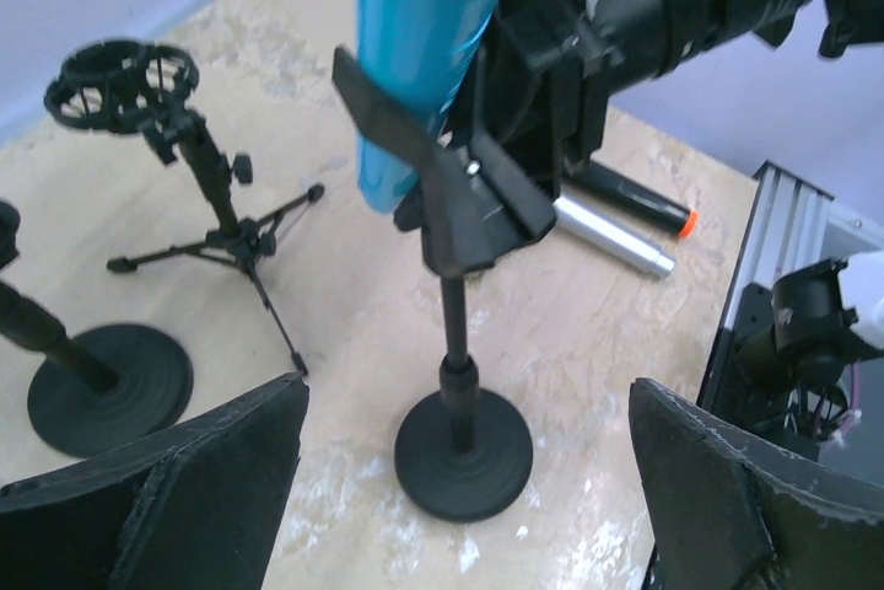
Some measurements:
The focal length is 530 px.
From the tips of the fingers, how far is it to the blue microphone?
9.4 cm
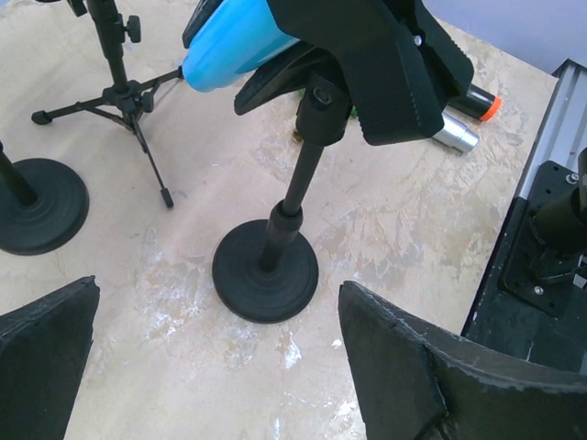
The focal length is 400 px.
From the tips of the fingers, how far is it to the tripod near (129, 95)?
32.1 cm
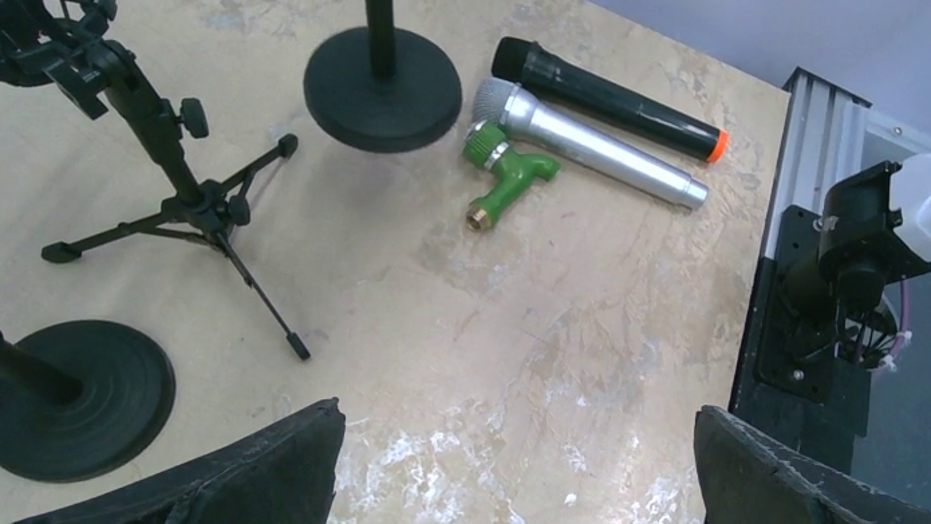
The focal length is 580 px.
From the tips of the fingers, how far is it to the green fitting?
39.8 cm
